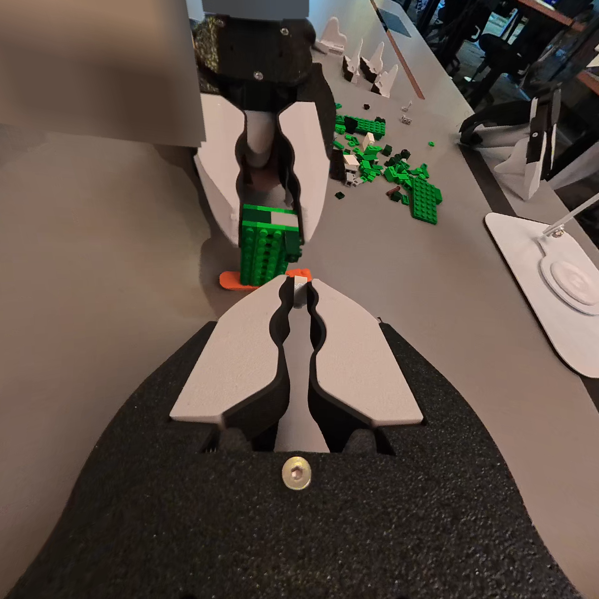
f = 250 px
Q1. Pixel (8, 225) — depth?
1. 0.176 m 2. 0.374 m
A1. 1.

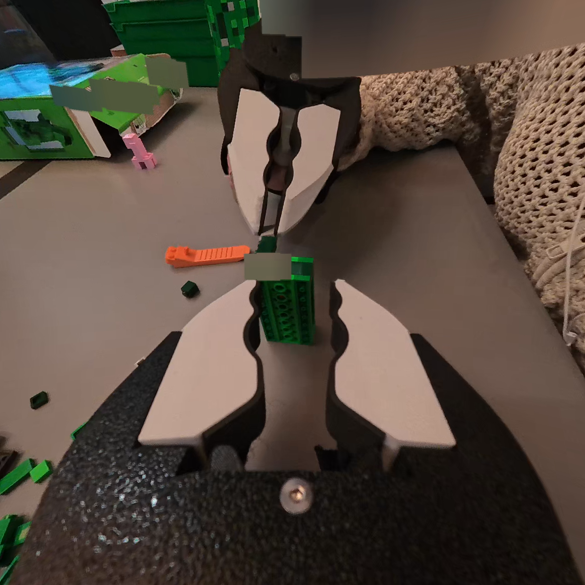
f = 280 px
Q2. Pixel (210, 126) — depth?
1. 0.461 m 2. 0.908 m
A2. 1.

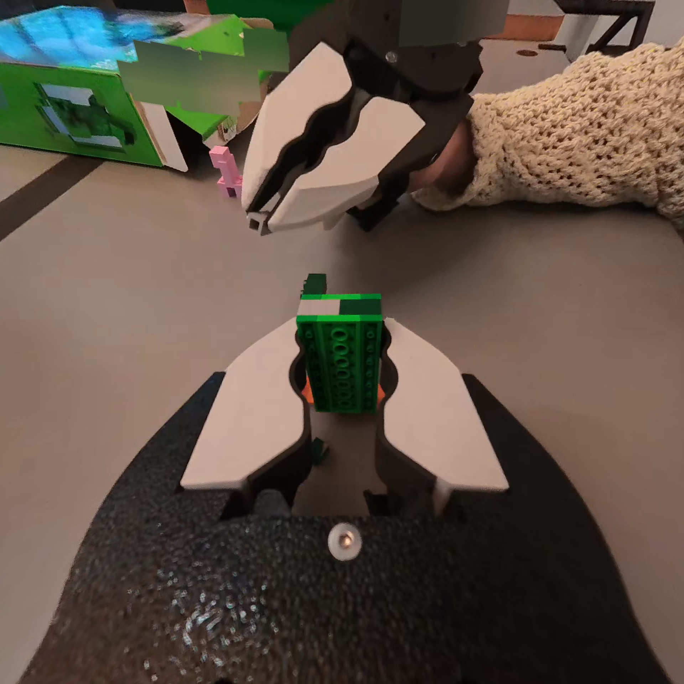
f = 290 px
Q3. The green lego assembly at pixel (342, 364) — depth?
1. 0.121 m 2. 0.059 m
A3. 1.

